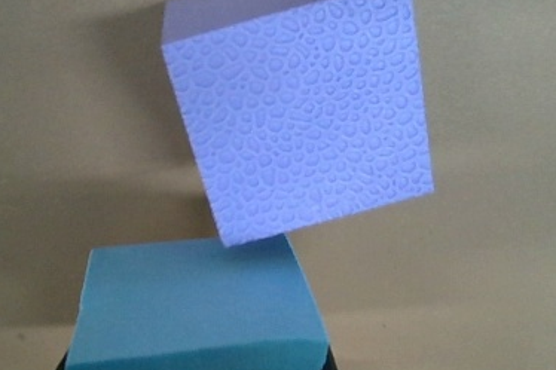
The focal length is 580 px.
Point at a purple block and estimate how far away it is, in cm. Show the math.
Location: (304, 116)
Opposite edges: (185, 127), (419, 63)
Size in pixels = sqrt((419 - 185)^2 + (127 - 63)^2) = 243 px
True size ≈ 5.7 cm
Depth = focal length * true size / size in pixels = 580 * 5.7 / 243 = 13.6 cm
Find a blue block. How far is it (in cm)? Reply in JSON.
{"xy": [189, 326], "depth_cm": 14.1}
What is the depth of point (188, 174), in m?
0.213
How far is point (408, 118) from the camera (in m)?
0.139
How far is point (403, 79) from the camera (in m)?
0.135
